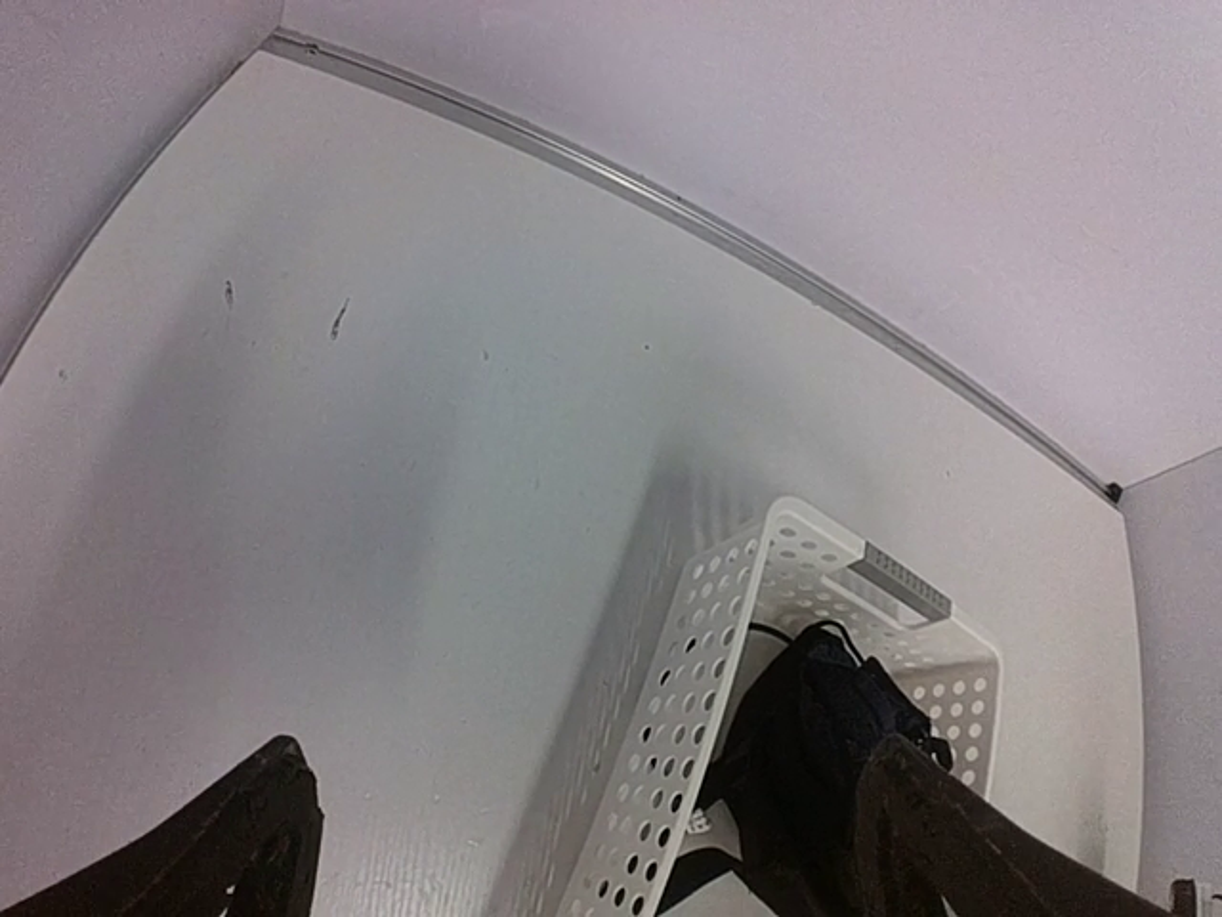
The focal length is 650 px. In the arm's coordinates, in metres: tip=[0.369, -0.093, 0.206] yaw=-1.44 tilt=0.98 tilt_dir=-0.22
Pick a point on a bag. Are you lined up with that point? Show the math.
Bag: pixel (821, 707)
Spot straight below the gripper: (383, 747)
Gap right in the image: about 0.180 m
Gap up in the image: about 0.017 m
Image right, in the arm's axes = (cos(yaw), sin(yaw)) = (cos(-1.44), sin(-1.44)) = (0.130, -0.991)
Image up, in the arm's axes = (-sin(yaw), cos(yaw)) = (0.991, 0.130)
Move = gap right * image right + gap up * image up = 0.180 * (0.130, -0.991) + 0.017 * (0.991, 0.130) = (0.040, -0.176) m
New position = tip + move = (0.369, -0.093) + (0.040, -0.176) = (0.409, -0.269) m
Length of the move = sqrt(0.040^2 + (-0.176)^2) = 0.180 m
Lined up (within 0.02 m)? 0.180 >= 0.02, so no
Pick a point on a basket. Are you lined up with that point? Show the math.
Basket: pixel (791, 572)
Spot straight below the gripper: (383, 747)
Gap right in the image: about 0.193 m
Gap up in the image: about 0.091 m
Image right, in the arm's axes = (cos(yaw), sin(yaw)) = (cos(-1.44), sin(-1.44)) = (0.130, -0.991)
Image up, in the arm's axes = (-sin(yaw), cos(yaw)) = (0.991, 0.130)
Move = gap right * image right + gap up * image up = 0.193 * (0.130, -0.991) + 0.091 * (0.991, 0.130) = (0.115, -0.179) m
New position = tip + move = (0.369, -0.093) + (0.115, -0.179) = (0.484, -0.272) m
Length of the move = sqrt(0.115^2 + (-0.179)^2) = 0.213 m
Lined up (within 0.02 m)? 0.213 >= 0.02, so no
